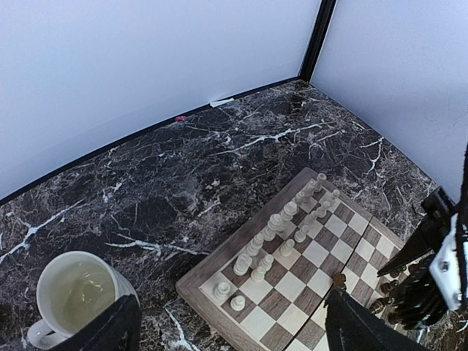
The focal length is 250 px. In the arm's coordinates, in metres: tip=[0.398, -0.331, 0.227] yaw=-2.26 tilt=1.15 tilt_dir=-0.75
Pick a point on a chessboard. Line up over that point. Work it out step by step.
Chessboard: pixel (283, 314)
Where the gripper would land: (208, 342)
Gap right in the image ≈ 0.085 m
Gap up in the image ≈ 0.031 m
Image right, in the arm's axes = (cos(yaw), sin(yaw)) = (cos(-2.26), sin(-2.26)) = (-0.636, -0.772)
Image up, in the arm's axes = (-sin(yaw), cos(yaw)) = (0.772, -0.636)
Move = gap right × image right + gap up × image up = 0.085 × (-0.636, -0.772) + 0.031 × (0.772, -0.636) = (-0.030, -0.085) m
Target = tip + move = (0.398, -0.331) + (-0.030, -0.085) = (0.368, -0.416) m
Length of the move = √((-0.030)² + (-0.085)²) = 0.090 m
Lined up before the move (within 0.02 m)? 0.090 ≥ 0.02, so no
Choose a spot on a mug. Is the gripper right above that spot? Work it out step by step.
Mug: pixel (78, 285)
Where the gripper would land: (208, 342)
Gap right in the image ≈ -0.160 m
Gap up in the image ≈ 0.045 m
Image right, in the arm's axes = (cos(yaw), sin(yaw)) = (cos(-2.26), sin(-2.26)) = (-0.636, -0.772)
Image up, in the arm's axes = (-sin(yaw), cos(yaw)) = (0.772, -0.636)
Move = gap right × image right + gap up × image up = -0.160 × (-0.636, -0.772) + 0.045 × (0.772, -0.636) = (0.137, 0.095) m
Target = tip + move = (0.398, -0.331) + (0.137, 0.095) = (0.535, -0.236) m
Length of the move = √(0.137² + 0.095²) = 0.167 m
Lined up (within 0.02 m)? 0.167 ≥ 0.02, so no
